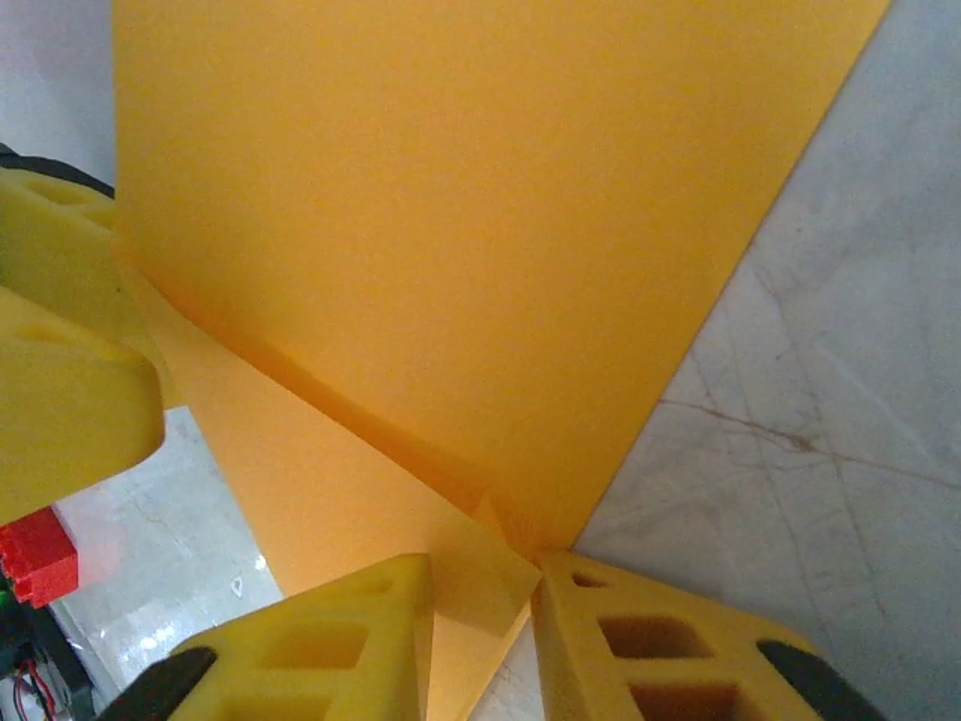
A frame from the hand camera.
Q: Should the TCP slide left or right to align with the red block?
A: left
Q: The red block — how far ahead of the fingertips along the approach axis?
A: 14.1 centimeters
